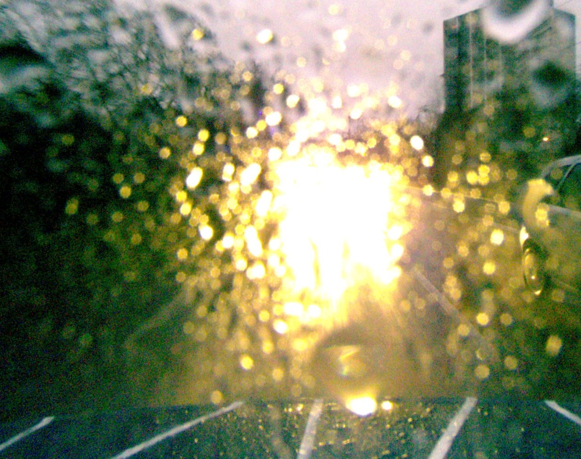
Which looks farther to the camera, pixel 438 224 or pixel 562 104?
pixel 562 104

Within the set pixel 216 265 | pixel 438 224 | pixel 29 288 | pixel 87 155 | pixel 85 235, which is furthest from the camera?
pixel 87 155

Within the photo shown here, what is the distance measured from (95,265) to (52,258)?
87 centimetres

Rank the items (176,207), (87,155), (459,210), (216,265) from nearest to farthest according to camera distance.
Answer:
(216,265) → (459,210) → (176,207) → (87,155)

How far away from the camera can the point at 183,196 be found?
1746 centimetres

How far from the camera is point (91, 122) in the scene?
56.2ft

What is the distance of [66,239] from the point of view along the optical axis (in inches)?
367

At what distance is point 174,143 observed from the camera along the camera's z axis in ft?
79.9

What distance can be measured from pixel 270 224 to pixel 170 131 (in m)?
13.2

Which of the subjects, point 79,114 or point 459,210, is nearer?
point 459,210

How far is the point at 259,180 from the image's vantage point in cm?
3713

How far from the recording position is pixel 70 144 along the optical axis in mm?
15500

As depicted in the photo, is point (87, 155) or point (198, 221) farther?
point (87, 155)

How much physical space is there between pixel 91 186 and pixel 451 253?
1092 centimetres

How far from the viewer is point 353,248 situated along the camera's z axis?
29.4 ft

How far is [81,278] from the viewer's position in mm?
6821

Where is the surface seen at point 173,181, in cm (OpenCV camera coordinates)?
(-478, -204, 1889)

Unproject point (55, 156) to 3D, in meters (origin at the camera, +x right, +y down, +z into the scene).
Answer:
(-6.71, -2.15, 13.29)

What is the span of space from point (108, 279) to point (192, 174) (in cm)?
1590

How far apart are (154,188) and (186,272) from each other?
32.9 feet

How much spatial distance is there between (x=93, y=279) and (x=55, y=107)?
12.0 m

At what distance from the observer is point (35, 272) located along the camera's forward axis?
7.19 m

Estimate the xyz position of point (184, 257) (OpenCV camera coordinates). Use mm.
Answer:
(-2049, 516, 9190)
